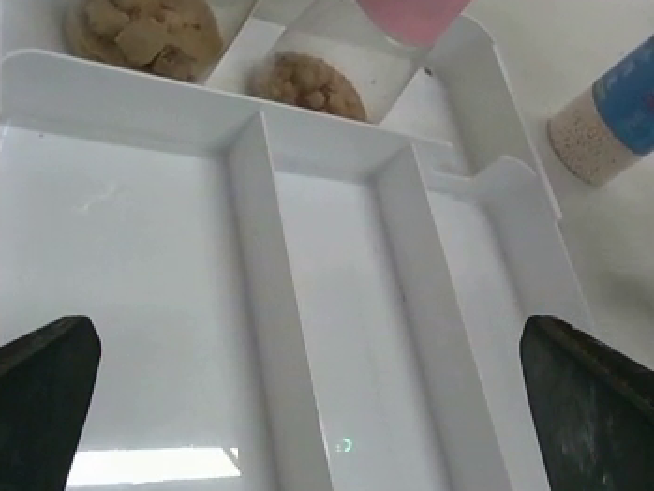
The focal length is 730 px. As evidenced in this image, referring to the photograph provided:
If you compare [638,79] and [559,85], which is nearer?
[638,79]

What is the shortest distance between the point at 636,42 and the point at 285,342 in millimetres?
551

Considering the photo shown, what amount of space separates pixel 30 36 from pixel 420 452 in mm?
232

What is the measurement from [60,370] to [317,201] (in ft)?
0.690

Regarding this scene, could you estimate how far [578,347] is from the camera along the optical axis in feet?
0.387

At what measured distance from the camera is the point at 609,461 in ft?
0.331

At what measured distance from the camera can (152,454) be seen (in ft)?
0.783

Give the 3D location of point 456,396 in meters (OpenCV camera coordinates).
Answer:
(0.053, 0.062, 0.302)

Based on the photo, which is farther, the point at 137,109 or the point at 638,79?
the point at 638,79

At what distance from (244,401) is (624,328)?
0.860 ft

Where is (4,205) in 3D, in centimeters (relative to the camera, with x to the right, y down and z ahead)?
(-11.2, -1.4, 25.2)

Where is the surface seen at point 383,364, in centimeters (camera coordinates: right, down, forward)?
(2.4, 5.0, 30.9)

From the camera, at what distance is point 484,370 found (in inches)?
13.43

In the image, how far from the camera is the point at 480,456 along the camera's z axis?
0.288m

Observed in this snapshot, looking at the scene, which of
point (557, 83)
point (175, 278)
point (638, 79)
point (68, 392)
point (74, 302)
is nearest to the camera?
point (68, 392)

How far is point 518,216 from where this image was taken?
1.260 ft

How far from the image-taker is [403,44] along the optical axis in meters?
0.298

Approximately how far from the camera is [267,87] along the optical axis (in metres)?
0.340

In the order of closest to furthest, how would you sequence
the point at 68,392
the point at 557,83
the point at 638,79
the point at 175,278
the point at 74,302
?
the point at 68,392
the point at 74,302
the point at 175,278
the point at 638,79
the point at 557,83

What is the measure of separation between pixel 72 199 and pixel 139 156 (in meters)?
0.037

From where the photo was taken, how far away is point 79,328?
144mm

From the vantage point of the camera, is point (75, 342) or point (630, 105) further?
point (630, 105)

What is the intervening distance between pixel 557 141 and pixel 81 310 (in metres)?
0.345
